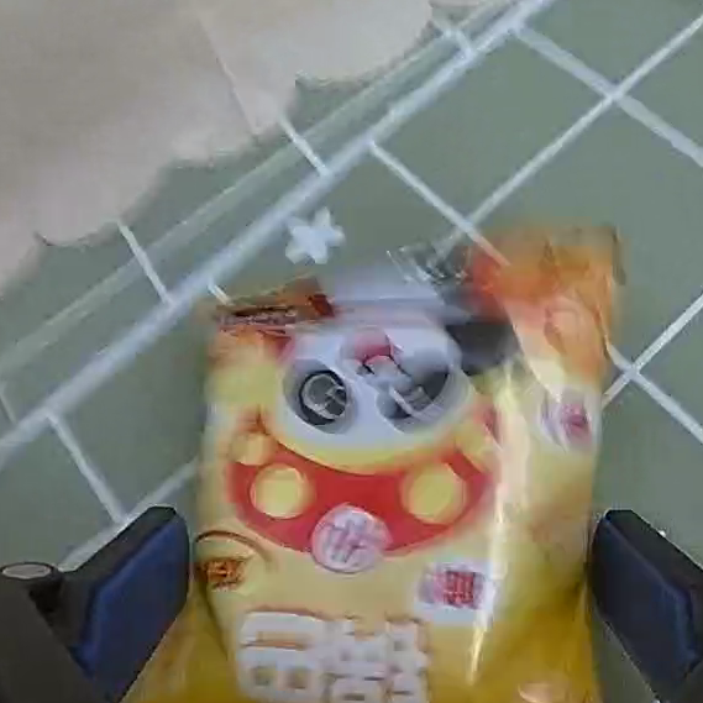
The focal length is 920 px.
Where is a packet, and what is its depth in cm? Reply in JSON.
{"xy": [384, 615], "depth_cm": 11.9}
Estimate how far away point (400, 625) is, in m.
0.119
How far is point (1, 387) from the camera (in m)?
0.218
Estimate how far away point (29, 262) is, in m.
0.230
